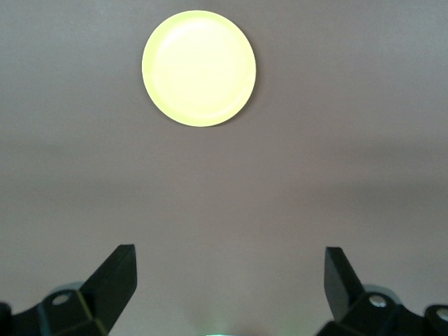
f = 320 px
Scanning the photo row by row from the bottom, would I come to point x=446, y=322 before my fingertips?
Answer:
Yes.
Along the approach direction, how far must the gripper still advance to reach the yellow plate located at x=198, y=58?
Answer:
38.4 centimeters.
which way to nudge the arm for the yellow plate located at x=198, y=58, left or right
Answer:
Left.
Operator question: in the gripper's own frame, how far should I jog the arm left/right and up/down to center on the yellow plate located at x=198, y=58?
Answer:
Left by 7.8 centimeters, up by 14.7 centimeters.
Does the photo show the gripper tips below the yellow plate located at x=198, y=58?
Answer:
Yes.
